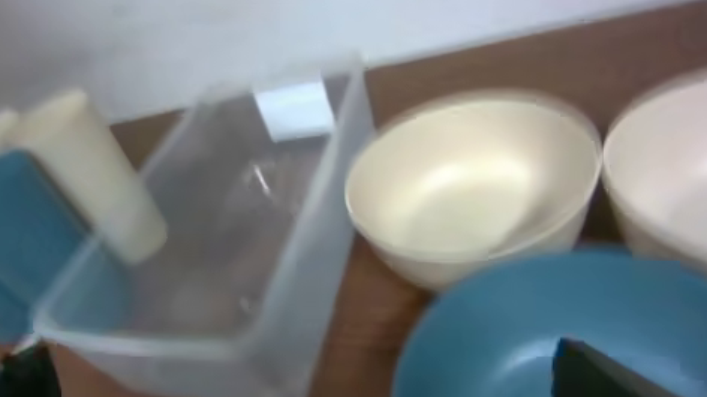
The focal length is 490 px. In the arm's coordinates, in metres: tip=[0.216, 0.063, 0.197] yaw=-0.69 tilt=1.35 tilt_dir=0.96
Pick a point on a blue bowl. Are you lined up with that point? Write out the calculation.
Blue bowl: pixel (664, 319)
Going straight down, the gripper lands: below the picture
Gap right in the picture ≈ 0.134 m
Gap up in the picture ≈ 0.099 m
Picture right, in the arm's axes = (cos(yaw), sin(yaw)) = (cos(-0.69), sin(-0.69)) = (0.771, -0.637)
Picture up, in the arm's axes = (-sin(yaw), cos(yaw)) = (0.637, 0.771)
Move = gap right × picture right + gap up × picture up = 0.134 × (0.771, -0.637) + 0.099 × (0.637, 0.771) = (0.166, -0.009) m
Goal = tip + move = (0.216, 0.063) + (0.166, -0.009) = (0.382, 0.054) m
Length of the move = √(0.166² + (-0.009)²) = 0.166 m
Lined up (within 0.02 m)? 0.166 ≥ 0.02, so no
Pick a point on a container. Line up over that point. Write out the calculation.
Container: pixel (211, 342)
Going straight down, the gripper lands: below the picture
Gap right in the picture ≈ -0.099 m
Gap up in the picture ≈ 0.117 m
Picture right, in the arm's axes = (cos(yaw), sin(yaw)) = (cos(-0.69), sin(-0.69)) = (0.771, -0.637)
Picture up, in the arm's axes = (-sin(yaw), cos(yaw)) = (0.637, 0.771)
Move = gap right × picture right + gap up × picture up = -0.099 × (0.771, -0.637) + 0.117 × (0.637, 0.771) = (-0.002, 0.153) m
Goal = tip + move = (0.216, 0.063) + (-0.002, 0.153) = (0.214, 0.216) m
Length of the move = √((-0.002)² + 0.153²) = 0.153 m
Lined up before the move (within 0.02 m)? 0.153 ≥ 0.02, so no
